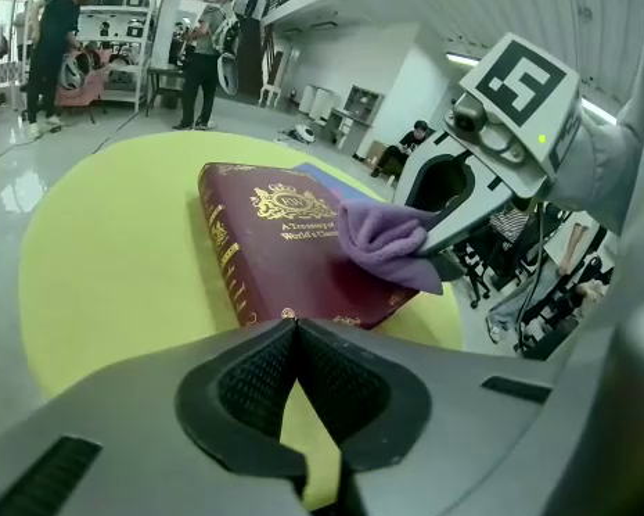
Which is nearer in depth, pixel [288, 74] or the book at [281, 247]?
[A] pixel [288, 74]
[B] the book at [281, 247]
[B]
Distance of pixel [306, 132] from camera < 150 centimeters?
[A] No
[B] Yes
[A]
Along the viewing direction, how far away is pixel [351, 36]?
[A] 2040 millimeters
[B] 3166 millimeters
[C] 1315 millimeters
[B]
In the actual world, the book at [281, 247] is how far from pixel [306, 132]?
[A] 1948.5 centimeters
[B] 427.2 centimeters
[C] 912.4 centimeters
[B]
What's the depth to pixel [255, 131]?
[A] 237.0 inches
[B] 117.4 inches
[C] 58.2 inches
[B]
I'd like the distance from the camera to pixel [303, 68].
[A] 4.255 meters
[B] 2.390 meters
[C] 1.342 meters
[A]
